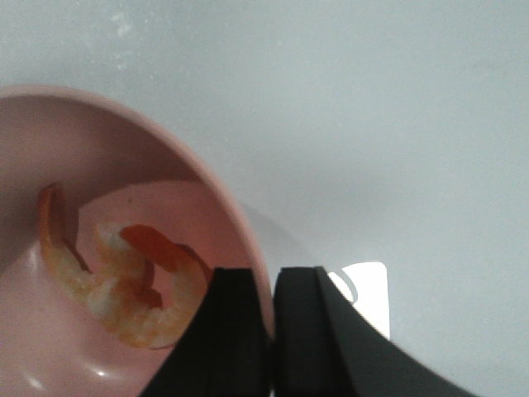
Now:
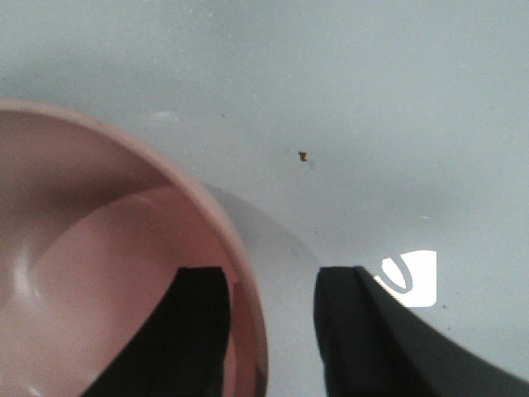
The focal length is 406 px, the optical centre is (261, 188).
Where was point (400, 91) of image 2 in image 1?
[328, 230]
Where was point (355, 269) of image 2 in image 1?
on the gripper
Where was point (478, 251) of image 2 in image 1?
hidden
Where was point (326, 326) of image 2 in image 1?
on the gripper
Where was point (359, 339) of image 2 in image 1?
on the gripper
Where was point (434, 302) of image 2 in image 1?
out of view
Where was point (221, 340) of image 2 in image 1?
on the gripper
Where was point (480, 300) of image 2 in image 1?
out of view
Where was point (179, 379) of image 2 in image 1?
on the gripper
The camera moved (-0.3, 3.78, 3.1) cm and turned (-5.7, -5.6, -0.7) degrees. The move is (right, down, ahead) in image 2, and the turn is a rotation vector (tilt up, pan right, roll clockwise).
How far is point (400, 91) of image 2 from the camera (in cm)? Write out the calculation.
Match in image 1: (328, 230)
Lens distortion: small
Without the rotation = (328, 230) rotated by (5.7, 5.6, 0.7) degrees = (369, 191)
Parallax in y = 191 - 91 = 100 px
Pixels from centre = 191 - 188 = 3 px
Depth = (focal length × move down - pixels from centre × move ahead) / parallax = (406 × 3.78 - 3 × 3.1) / 100 = (1534.68 - 9.3) / 100 = 1525.38 / 100 = 15.3 cm
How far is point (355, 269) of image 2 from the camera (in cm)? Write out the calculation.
Match in image 1: it moves with the camera, so can't triangulate
Depth ≈ 10.8 cm
